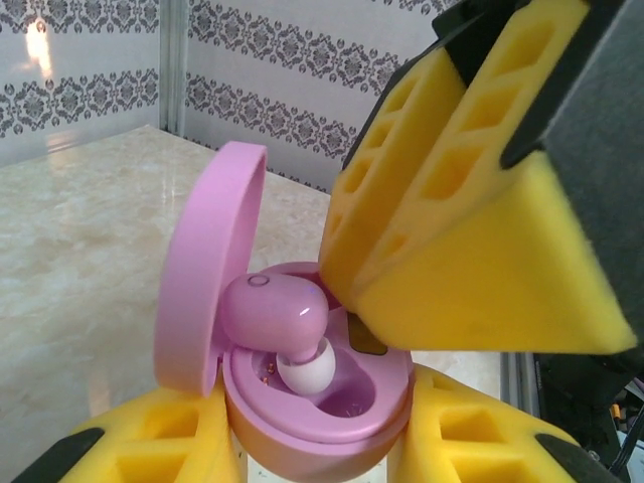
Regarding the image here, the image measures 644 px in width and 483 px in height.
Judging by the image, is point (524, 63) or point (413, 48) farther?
point (413, 48)

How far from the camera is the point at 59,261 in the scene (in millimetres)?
428

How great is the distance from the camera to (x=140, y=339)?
36.7 cm

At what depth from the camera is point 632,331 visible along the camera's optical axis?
5.7cm

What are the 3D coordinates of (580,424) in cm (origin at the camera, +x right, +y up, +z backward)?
(26.1, -17.7, -38.6)

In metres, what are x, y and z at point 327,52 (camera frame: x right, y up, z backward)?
(0.021, 0.329, -0.675)

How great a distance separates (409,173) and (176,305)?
58mm

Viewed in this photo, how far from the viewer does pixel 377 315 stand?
71 mm

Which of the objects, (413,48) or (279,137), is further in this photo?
(279,137)

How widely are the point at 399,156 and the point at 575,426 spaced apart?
0.42 m

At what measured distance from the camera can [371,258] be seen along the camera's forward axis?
0.239ft

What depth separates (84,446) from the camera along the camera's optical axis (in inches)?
2.45

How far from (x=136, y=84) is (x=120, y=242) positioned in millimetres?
409

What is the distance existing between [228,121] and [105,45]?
0.808ft

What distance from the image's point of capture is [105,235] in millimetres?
479

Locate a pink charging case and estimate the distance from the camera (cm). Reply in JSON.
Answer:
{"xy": [313, 443], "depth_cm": 7.2}

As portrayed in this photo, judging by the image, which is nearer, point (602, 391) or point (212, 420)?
point (212, 420)

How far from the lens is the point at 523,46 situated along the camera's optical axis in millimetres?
66
